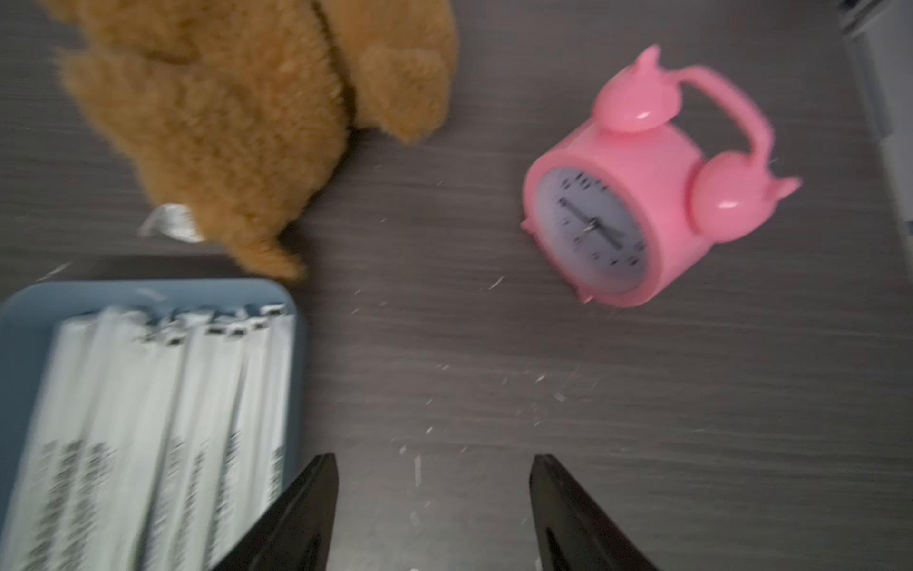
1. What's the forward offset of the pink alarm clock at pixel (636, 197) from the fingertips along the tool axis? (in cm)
9.0 cm.
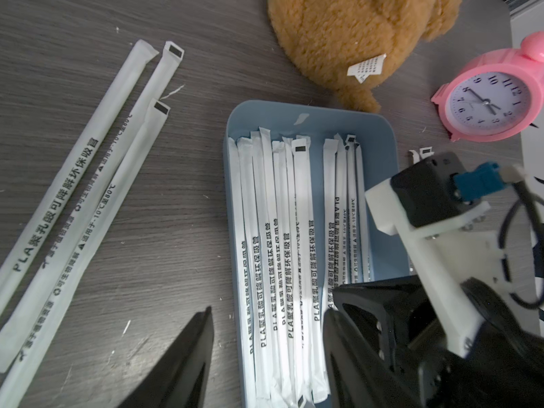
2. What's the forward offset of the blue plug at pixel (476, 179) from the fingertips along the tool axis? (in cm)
4.2 cm.
